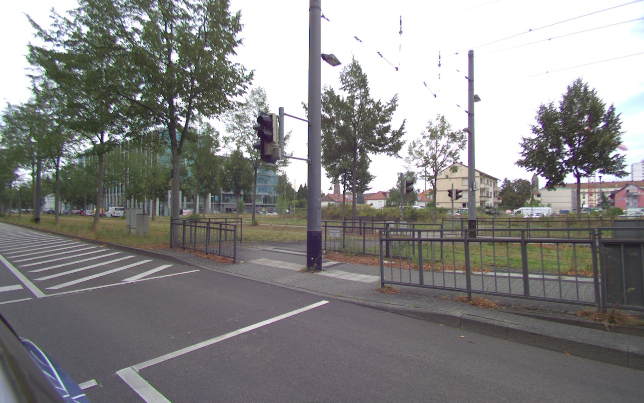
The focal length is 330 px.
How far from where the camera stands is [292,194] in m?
43.3

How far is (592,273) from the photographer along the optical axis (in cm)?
583

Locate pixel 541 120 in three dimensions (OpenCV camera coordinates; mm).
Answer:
(15178, -5220, 22640)

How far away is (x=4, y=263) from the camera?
9.00 m

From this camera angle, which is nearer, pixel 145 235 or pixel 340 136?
pixel 145 235

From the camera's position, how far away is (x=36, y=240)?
1533 cm

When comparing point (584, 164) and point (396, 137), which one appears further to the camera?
point (584, 164)

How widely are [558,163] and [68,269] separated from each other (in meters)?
27.4

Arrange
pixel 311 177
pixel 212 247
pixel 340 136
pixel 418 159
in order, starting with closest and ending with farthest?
pixel 311 177, pixel 212 247, pixel 340 136, pixel 418 159

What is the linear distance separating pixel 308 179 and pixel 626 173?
25304 mm

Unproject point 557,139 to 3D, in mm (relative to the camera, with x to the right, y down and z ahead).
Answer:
(16149, -3965, 22465)

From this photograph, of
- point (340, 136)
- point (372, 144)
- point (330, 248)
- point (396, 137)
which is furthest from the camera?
point (372, 144)

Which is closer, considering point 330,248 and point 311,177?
point 311,177

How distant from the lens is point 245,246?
11.3 meters

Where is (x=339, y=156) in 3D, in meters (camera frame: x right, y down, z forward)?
(1.44, -2.66, 20.92)

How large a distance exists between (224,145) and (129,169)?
29.3 metres

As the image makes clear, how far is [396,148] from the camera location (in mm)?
20236

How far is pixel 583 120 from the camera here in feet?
71.5

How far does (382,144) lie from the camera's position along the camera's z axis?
814 inches

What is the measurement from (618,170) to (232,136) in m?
26.9

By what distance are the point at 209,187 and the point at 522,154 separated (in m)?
44.9

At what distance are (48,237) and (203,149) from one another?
1734cm

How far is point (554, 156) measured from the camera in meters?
22.9
